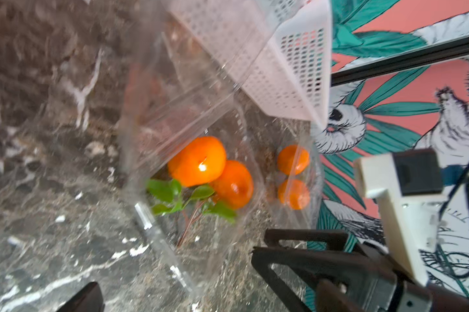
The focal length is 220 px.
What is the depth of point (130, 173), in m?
0.214
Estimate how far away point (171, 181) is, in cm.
22.9
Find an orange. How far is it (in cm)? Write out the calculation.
Location: (196, 167)
Edges: (178, 181), (222, 145)
Apparent size = sqrt((222 - 178)**2 + (181 - 145)**2) = 57 px
Real size ~ 5.7 cm
Distance = focal length * real size / apparent size = 220 * 5.7 / 57 = 22.0 cm
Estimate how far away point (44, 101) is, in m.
0.163
